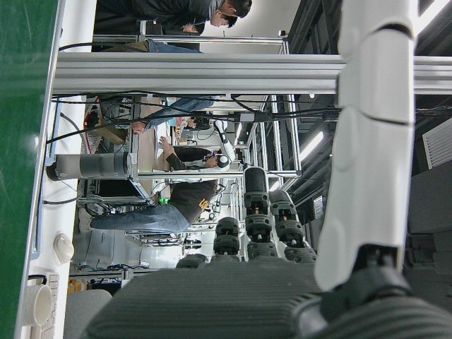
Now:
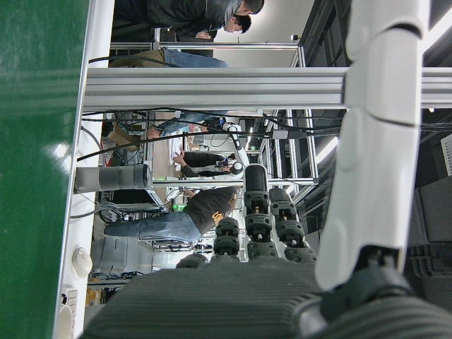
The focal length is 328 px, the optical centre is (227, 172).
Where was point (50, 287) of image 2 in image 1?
[18, 243]
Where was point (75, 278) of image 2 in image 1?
[56, 263]
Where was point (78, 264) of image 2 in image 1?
[60, 250]
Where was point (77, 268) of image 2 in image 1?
[59, 253]
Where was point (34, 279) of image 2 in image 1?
[2, 232]
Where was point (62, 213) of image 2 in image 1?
[31, 179]
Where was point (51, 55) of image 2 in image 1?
[19, 32]
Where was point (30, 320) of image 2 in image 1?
out of view
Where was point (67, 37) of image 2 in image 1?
[36, 17]
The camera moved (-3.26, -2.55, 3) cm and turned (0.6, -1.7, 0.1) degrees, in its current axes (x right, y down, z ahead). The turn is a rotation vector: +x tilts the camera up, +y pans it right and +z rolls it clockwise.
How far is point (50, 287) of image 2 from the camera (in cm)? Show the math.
In image 1: (18, 243)
Lens distortion: small
Without the rotation = (18, 243) rotated by (-0.6, 1.7, -0.1) degrees = (31, 246)
Shift in y = 246 − 287 = -41 px
Pixels from centre = 246 − 172 = 74 px
Depth = (focal length × move down − pixels from centre × move ahead) ÷ shift = (328 × (-2.55) − 74 × 3) ÷ (-41) = (-836.4 − 222) ÷ (-41) = -1058.4 ÷ (-41) = 25.8 cm
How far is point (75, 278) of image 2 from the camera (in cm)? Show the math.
In image 1: (56, 263)
Lens distortion: small
Without the rotation = (56, 263) rotated by (-0.6, 1.7, -0.1) degrees = (68, 266)
Shift in y = 266 − 278 = -12 px
Pixels from centre = 266 − 172 = 94 px
Depth = (focal length × move down − pixels from centre × move ahead) ÷ shift = (328 × (-2.55) − 94 × 3) ÷ (-12) = (-836.4 − 282) ÷ (-12) = -1118.4 ÷ (-12) = 93.2 cm
